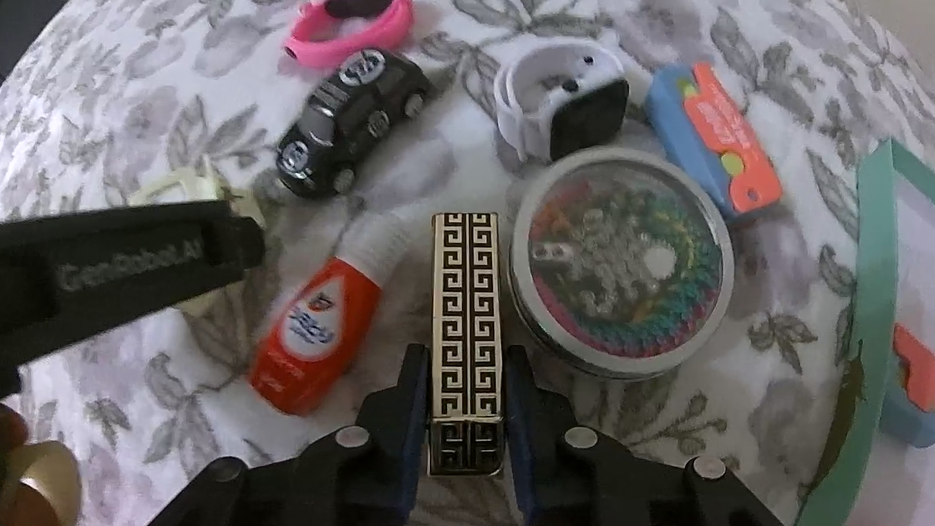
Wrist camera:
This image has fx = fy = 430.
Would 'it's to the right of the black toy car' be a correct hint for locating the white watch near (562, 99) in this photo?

yes

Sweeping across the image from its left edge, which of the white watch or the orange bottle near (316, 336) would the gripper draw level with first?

the orange bottle

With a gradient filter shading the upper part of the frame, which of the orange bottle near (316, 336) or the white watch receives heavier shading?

the white watch

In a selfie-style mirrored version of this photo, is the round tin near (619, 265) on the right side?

no

